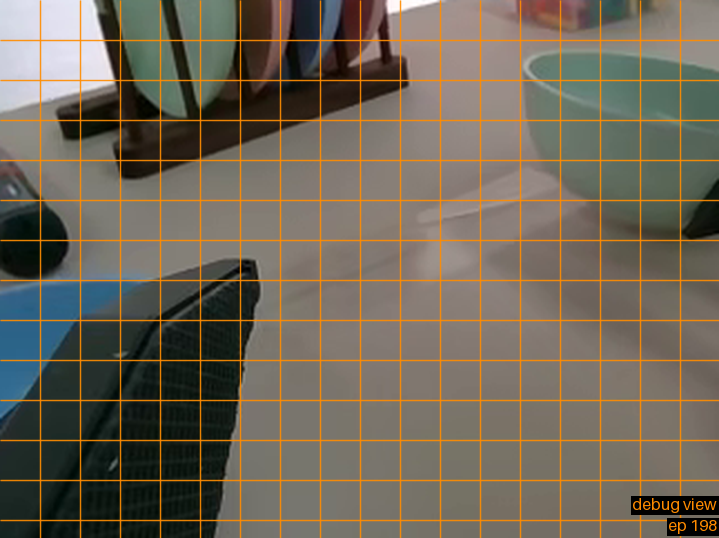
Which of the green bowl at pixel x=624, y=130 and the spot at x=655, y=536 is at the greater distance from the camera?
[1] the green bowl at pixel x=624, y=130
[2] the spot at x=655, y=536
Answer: 1
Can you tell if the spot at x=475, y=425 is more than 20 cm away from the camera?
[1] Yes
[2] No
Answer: 1
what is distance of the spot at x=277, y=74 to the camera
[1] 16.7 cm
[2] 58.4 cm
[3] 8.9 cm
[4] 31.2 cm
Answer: 2
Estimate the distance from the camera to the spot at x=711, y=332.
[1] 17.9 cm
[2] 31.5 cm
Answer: 2
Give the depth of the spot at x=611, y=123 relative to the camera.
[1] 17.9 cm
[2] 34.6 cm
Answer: 2
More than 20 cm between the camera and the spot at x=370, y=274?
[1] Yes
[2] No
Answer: 1
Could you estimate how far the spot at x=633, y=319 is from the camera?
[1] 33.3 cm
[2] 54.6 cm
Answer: 1
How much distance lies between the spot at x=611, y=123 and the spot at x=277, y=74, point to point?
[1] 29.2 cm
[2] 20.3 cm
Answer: 1
